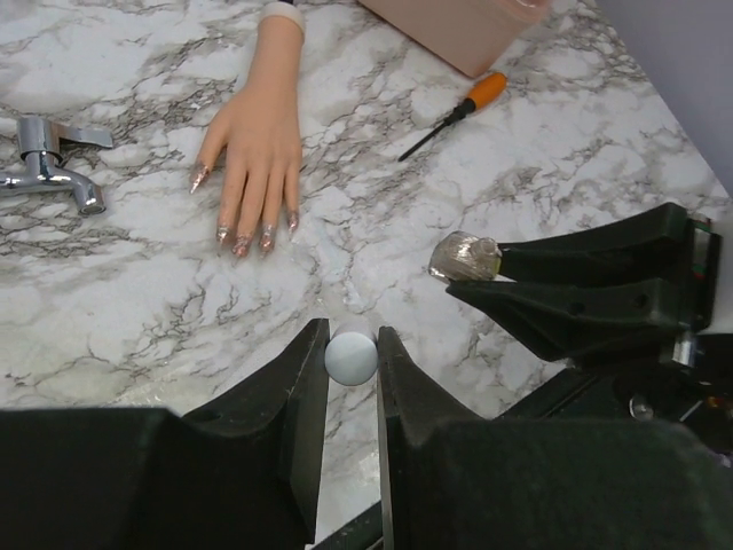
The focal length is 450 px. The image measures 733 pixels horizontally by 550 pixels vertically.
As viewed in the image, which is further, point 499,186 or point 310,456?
point 499,186

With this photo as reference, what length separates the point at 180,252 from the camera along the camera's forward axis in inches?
15.08

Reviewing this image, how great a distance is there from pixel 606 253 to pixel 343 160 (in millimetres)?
294

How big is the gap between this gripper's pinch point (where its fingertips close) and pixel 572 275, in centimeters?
17.5

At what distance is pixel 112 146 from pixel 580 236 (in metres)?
0.385

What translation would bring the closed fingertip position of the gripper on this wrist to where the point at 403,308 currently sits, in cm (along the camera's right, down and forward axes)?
(3.9, 0.8, 28.1)

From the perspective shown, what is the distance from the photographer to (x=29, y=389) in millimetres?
321

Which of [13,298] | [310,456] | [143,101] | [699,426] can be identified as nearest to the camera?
[310,456]

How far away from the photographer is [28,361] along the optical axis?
325mm

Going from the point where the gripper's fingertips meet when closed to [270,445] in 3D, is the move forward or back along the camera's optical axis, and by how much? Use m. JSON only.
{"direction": "back", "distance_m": 0.088}

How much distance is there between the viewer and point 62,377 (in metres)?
0.329

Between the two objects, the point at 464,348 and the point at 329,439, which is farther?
the point at 464,348

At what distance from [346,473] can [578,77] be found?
1.967 feet

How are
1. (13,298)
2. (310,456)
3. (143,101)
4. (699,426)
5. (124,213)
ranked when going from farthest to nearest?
1. (699,426)
2. (143,101)
3. (124,213)
4. (13,298)
5. (310,456)

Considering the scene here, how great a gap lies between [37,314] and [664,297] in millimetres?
408

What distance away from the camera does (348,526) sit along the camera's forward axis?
0.360 metres

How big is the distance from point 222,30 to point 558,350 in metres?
0.452

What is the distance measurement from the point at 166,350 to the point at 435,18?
0.446m

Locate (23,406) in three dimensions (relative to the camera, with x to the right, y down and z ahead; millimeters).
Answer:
(-247, 90, 317)

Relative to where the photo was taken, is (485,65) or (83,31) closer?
(83,31)

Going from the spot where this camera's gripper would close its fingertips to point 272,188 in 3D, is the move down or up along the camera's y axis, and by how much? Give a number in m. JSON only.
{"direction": "up", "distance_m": 0.102}

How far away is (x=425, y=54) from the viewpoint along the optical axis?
1.789ft

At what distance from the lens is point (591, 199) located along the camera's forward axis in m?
0.554

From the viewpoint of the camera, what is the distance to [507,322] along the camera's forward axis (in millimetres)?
281

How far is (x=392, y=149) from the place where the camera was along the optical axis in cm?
48.6

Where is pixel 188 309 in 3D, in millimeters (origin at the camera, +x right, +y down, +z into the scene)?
(-150, 24, 371)

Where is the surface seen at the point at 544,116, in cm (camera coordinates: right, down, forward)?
(22.6, -21.2, 57.6)
